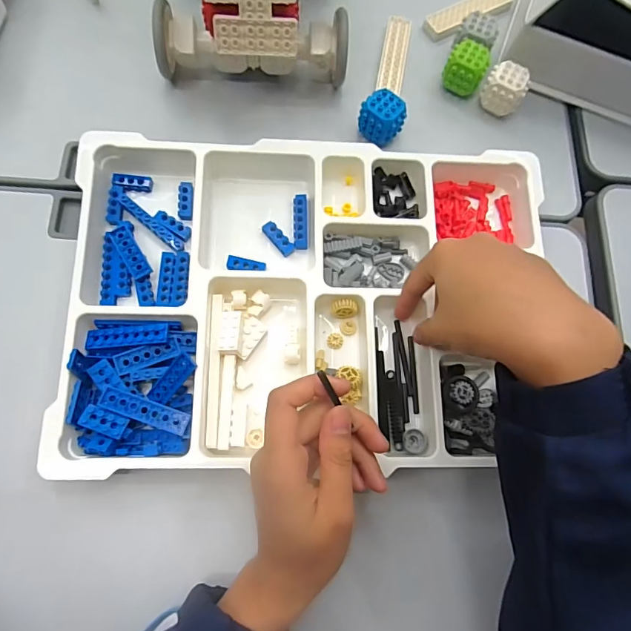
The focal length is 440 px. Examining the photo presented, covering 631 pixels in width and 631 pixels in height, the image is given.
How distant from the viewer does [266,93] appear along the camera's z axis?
43.3cm

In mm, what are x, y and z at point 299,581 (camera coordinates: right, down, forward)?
(-9, 155, 242)

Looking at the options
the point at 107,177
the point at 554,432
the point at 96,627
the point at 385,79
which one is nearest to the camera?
the point at 554,432

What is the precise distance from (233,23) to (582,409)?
35.1cm

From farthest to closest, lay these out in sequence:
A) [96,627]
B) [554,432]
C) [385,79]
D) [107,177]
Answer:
1. [385,79]
2. [107,177]
3. [96,627]
4. [554,432]

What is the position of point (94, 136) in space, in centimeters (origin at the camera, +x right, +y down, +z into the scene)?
(-17.5, -14.0, 35.4)

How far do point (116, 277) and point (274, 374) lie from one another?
0.480ft

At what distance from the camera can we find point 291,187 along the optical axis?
39.4cm

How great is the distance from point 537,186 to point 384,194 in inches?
4.97

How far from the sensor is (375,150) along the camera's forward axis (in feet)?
1.23

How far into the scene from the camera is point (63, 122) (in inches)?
16.66

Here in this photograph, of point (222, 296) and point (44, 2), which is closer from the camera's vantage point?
point (222, 296)

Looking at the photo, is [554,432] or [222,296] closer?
[554,432]

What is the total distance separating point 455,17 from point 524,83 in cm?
11.4

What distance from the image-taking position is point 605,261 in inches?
16.04

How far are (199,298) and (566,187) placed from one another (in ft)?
1.17

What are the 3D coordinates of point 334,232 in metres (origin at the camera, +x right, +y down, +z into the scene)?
(0.015, -0.066, 0.361)

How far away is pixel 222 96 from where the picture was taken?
1.400 ft

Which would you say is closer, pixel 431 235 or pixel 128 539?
pixel 128 539

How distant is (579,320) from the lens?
0.690 ft

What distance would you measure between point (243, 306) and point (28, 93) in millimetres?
289

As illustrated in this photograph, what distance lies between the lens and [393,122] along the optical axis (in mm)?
395

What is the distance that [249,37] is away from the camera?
1.151 ft
